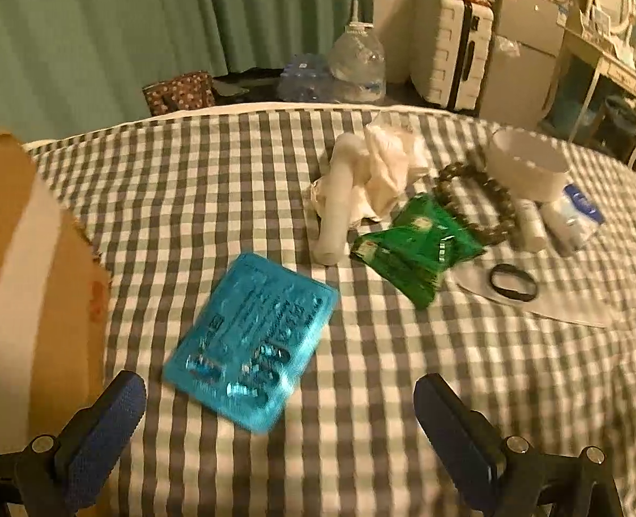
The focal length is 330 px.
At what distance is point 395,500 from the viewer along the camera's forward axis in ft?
0.432

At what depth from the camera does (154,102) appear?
44.08 inches

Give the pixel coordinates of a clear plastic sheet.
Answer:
[553, 303]

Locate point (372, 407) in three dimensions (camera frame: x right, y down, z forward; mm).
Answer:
(31, 79, 163)

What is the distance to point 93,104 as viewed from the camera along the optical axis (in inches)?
27.02

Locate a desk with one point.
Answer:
(622, 71)

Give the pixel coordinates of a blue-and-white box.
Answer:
[577, 218]

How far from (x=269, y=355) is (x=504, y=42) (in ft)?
5.219

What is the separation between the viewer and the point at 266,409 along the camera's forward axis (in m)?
0.155

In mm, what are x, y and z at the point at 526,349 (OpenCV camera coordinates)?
(141, 56, 179)

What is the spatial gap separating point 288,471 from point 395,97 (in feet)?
5.567

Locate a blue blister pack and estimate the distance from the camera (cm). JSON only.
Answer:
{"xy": [252, 340], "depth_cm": 17.2}

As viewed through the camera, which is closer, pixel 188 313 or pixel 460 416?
pixel 460 416

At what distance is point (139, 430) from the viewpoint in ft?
0.481

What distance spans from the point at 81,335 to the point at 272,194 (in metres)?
0.165

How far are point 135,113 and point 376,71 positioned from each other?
937mm

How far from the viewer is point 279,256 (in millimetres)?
210

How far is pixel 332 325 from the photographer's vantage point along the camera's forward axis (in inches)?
7.48

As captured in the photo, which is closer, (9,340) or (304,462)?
(9,340)

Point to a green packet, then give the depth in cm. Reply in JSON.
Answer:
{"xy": [420, 244], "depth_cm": 20.0}

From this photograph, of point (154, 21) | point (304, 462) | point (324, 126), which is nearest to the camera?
point (304, 462)

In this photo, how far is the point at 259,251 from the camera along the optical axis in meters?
0.212

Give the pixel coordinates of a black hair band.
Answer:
(513, 281)
